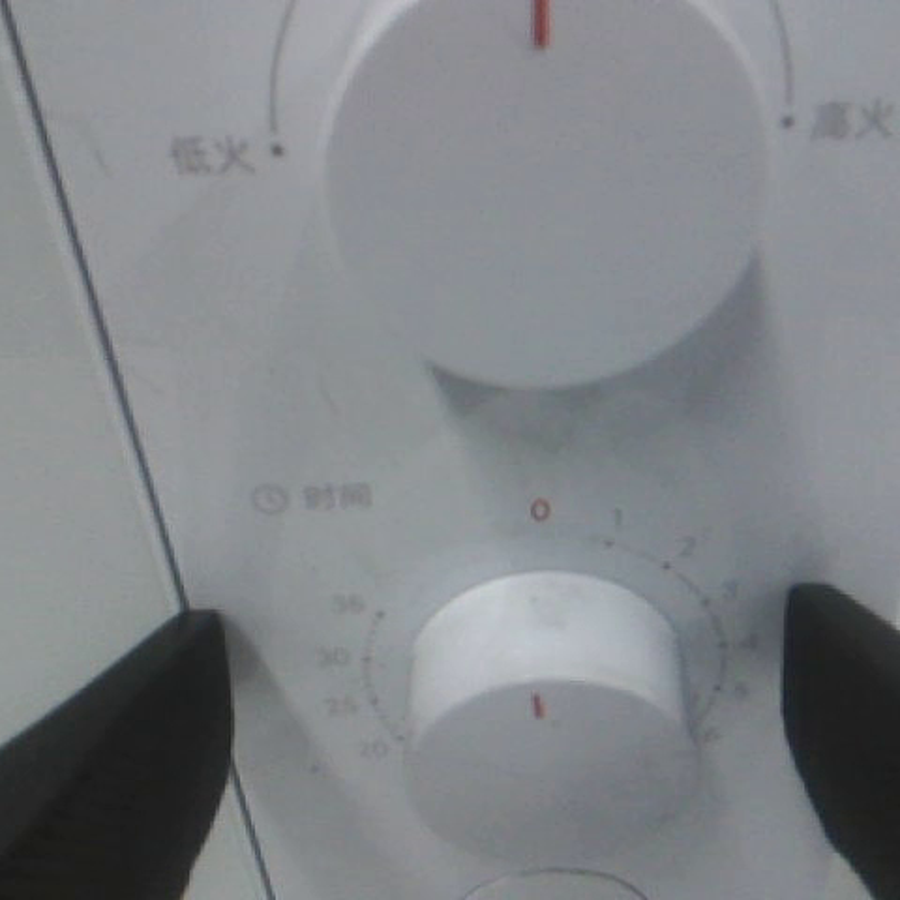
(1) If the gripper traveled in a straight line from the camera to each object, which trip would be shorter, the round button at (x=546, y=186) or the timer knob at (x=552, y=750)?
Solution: the round button
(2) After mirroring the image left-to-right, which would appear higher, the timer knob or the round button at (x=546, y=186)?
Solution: the round button
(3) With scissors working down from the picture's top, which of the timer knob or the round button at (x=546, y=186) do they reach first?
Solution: the round button
